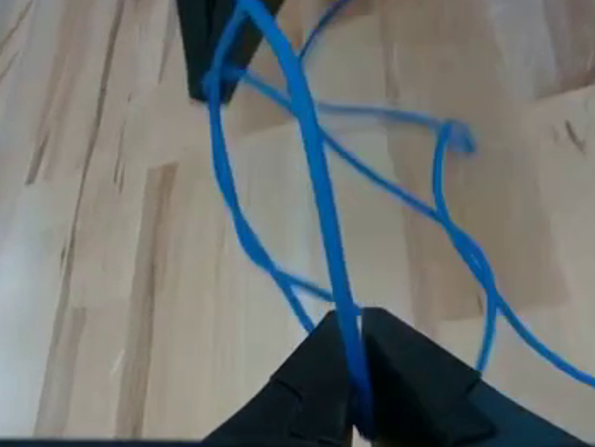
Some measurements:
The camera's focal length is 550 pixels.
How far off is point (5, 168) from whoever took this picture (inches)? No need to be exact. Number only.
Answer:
13
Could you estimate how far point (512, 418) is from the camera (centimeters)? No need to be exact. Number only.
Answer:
6
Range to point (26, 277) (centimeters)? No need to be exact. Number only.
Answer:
28
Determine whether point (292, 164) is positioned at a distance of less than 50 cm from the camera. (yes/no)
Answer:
yes
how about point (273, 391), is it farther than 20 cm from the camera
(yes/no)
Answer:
no
